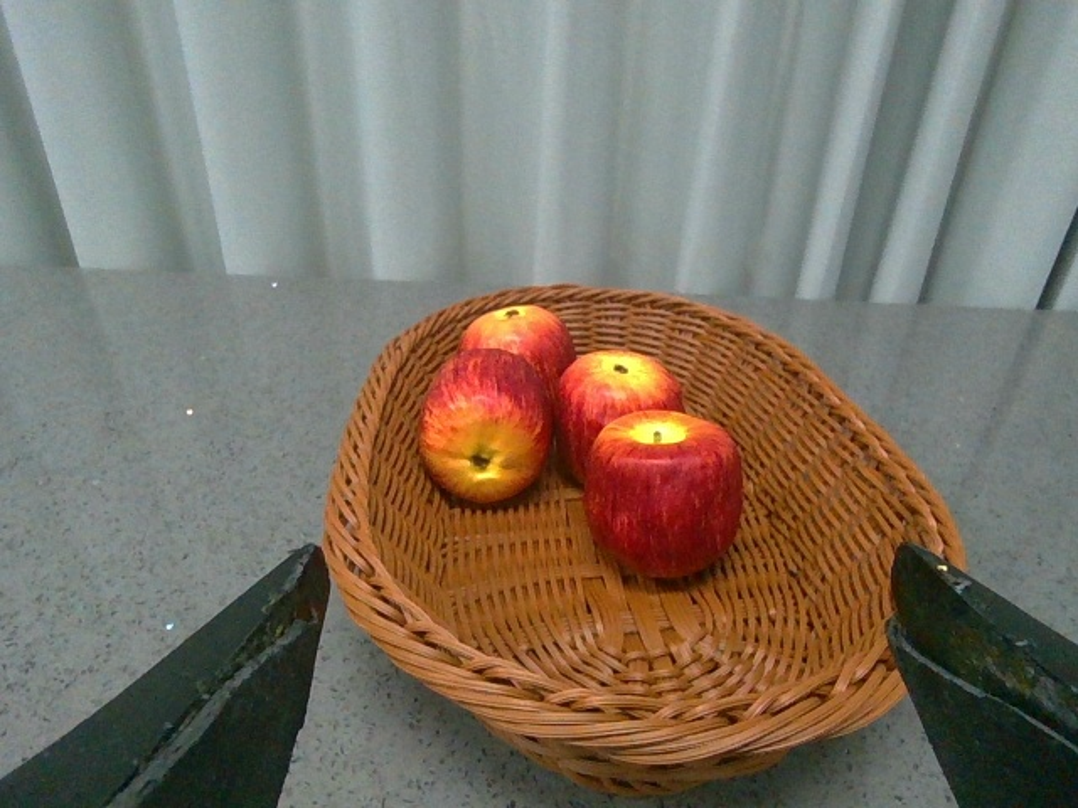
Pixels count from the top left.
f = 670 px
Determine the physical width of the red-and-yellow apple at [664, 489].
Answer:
6.4 centimeters.
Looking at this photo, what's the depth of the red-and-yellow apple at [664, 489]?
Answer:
26.1 centimeters.
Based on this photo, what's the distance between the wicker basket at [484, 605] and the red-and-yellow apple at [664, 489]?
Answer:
8.8 centimeters.
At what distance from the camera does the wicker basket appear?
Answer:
27.6 centimeters.
